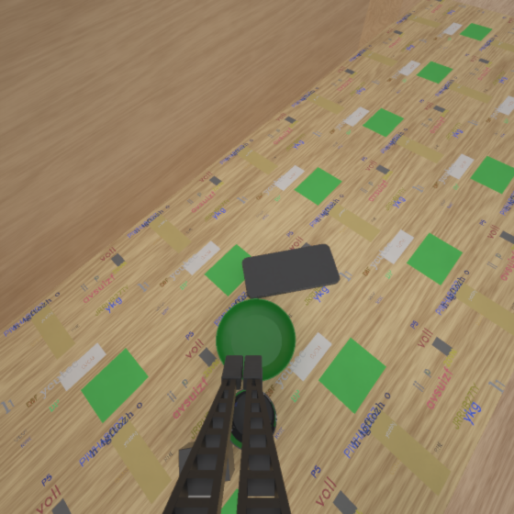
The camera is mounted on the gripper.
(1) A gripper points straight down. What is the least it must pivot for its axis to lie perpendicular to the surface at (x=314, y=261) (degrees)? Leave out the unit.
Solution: 0
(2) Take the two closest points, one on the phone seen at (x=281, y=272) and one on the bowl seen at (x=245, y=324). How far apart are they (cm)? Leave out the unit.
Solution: 1.4
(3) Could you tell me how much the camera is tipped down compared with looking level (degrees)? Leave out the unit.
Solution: 64
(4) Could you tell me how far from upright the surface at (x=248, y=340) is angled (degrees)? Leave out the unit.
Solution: 90
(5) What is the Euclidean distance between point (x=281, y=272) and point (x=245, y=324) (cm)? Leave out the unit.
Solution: 10.0
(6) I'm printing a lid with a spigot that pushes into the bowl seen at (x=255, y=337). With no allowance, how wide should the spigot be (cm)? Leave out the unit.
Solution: 10.8
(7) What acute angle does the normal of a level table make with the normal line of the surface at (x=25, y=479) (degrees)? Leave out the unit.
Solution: 0
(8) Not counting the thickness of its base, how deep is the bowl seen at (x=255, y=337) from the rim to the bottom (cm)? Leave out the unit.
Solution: 2.6
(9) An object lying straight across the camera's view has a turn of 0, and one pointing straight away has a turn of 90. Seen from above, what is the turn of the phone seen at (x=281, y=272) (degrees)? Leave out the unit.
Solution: 10
